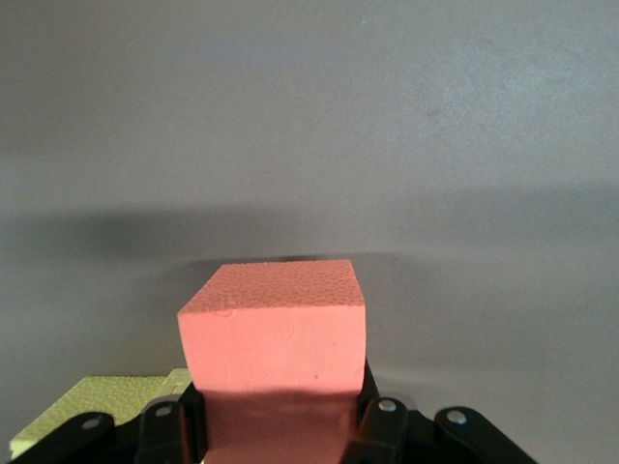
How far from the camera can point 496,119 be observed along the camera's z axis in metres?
0.20

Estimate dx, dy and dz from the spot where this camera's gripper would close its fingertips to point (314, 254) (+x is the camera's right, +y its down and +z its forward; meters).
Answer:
(0.013, -0.047, 0.055)

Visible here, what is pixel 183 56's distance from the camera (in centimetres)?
20.2

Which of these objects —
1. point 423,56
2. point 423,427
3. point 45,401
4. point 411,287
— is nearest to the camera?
point 423,427

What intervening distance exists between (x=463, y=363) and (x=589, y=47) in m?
0.19

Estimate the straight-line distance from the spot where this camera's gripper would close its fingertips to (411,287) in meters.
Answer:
0.09

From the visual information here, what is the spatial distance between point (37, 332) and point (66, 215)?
8.1cm

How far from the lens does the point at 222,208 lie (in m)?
0.22

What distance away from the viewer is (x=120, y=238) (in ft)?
0.73

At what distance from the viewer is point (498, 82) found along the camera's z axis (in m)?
0.20

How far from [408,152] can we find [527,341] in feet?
0.44

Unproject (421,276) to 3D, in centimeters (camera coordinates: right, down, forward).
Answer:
(6.4, 2.5, 21.8)

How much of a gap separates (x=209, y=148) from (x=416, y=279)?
141 millimetres

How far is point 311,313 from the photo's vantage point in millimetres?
120

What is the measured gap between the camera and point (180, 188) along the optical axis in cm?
21.6

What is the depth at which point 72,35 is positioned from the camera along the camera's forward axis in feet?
0.66

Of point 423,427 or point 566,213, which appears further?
point 566,213

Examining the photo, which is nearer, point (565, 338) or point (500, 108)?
point (500, 108)

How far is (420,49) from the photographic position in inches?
7.71

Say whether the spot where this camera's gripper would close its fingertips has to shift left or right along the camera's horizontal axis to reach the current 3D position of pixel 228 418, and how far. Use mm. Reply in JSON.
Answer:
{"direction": "left", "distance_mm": 18}

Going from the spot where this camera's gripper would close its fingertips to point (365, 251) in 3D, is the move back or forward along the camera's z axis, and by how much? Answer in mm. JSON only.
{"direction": "forward", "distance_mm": 53}

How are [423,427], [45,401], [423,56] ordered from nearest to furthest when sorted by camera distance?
[423,427]
[423,56]
[45,401]

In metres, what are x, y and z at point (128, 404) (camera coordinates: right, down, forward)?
(-0.106, 0.099, 0.215)

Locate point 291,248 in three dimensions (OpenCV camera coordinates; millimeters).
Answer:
(-12, 9, 218)

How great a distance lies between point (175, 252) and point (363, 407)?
147 millimetres

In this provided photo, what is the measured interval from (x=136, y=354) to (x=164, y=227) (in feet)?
0.28
